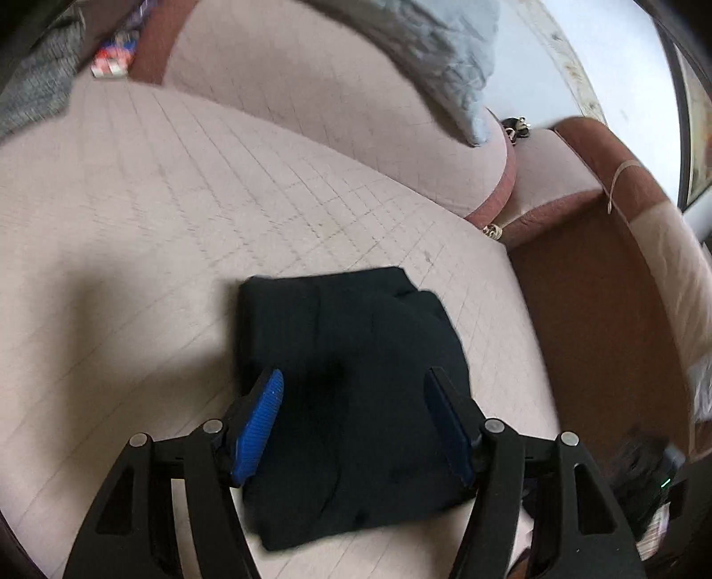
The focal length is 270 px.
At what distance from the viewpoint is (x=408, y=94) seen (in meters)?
0.324

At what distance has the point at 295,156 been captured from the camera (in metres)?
0.295

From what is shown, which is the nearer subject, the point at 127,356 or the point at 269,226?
the point at 127,356

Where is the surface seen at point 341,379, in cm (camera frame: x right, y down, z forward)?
(-0.7, 4.8, 15.6)

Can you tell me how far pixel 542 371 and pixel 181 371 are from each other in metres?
0.617

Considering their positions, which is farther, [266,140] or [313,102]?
[313,102]

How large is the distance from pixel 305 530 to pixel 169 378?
0.396 feet

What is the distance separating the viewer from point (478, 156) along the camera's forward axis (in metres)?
0.425

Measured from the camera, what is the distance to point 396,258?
0.309m

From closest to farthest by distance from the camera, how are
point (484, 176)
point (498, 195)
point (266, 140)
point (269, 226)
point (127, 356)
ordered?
point (127, 356)
point (269, 226)
point (266, 140)
point (484, 176)
point (498, 195)

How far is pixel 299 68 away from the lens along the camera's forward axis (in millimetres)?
268

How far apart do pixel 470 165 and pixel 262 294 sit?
0.457 m

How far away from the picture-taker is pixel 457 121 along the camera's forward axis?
356mm

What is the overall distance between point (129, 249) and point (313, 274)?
14.9cm

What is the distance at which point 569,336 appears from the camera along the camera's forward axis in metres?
0.493

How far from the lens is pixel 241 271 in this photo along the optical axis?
0.189 meters

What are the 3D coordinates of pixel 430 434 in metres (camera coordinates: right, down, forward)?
(0.050, 0.090, 0.160)
